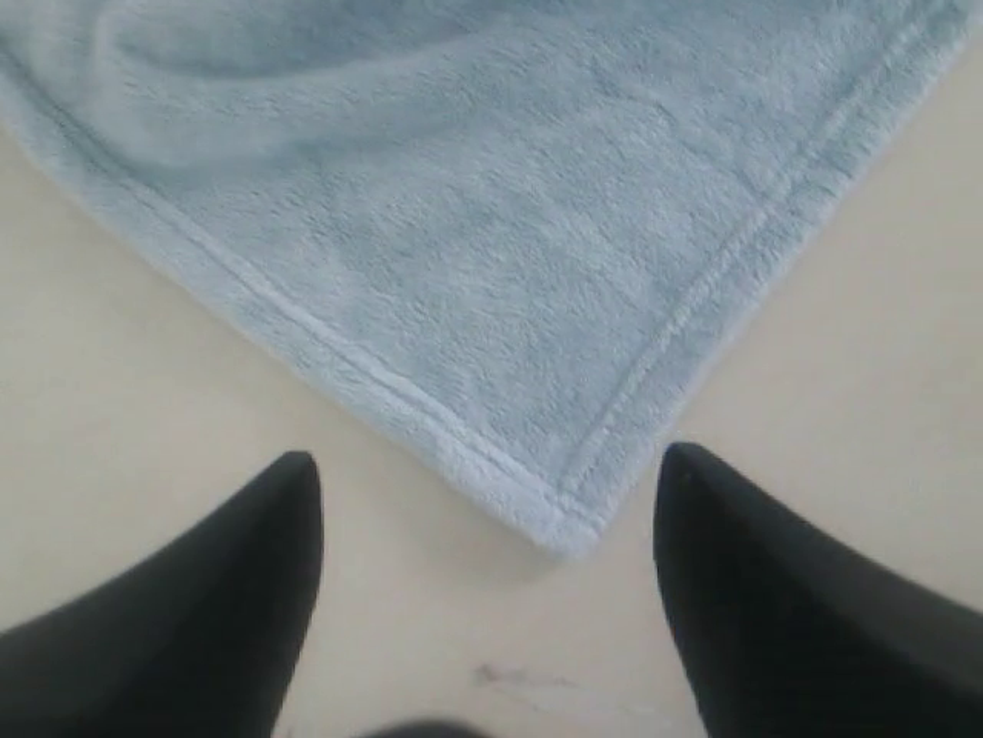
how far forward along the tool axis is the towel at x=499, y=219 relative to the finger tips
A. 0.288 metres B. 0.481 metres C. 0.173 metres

C. 0.173 metres

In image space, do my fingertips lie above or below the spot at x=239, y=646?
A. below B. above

B. above

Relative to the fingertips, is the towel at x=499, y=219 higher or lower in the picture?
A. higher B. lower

A. higher

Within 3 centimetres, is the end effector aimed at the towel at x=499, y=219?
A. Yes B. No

A. Yes

